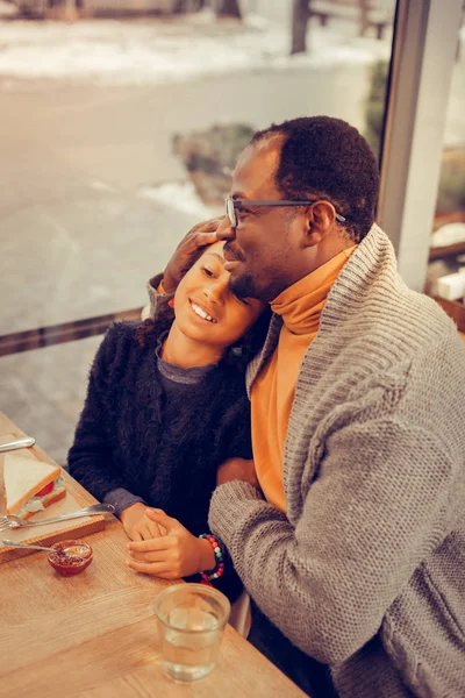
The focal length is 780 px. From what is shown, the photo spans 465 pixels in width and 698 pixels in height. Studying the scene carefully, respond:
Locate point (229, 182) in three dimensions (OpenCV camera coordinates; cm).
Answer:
(-1, -60, 281)

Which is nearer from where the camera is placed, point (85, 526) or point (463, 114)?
point (85, 526)

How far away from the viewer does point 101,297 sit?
2766mm

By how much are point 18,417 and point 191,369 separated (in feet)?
4.41

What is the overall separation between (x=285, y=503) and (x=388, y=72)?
1.86m

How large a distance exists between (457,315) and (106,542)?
1714 mm

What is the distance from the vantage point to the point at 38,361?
2.66 m

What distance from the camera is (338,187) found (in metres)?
1.36

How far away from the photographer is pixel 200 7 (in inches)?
97.0

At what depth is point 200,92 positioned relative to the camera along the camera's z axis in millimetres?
2672

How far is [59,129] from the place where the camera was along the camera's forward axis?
8.06 ft

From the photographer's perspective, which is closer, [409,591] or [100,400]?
[409,591]

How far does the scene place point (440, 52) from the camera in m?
2.58

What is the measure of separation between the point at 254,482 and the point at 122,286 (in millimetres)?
1403

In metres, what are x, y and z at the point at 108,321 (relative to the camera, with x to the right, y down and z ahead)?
(-0.44, -0.10, 2.74)

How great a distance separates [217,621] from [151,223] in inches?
75.6

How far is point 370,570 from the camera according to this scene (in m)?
1.11

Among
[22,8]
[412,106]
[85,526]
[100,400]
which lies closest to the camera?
[85,526]

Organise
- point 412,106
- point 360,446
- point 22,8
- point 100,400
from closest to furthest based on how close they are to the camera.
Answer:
1. point 360,446
2. point 100,400
3. point 22,8
4. point 412,106

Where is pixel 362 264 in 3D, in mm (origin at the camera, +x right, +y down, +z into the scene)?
(226, -147, 1357)

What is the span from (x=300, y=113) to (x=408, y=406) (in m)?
1.99

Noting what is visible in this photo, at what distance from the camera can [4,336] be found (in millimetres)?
2535
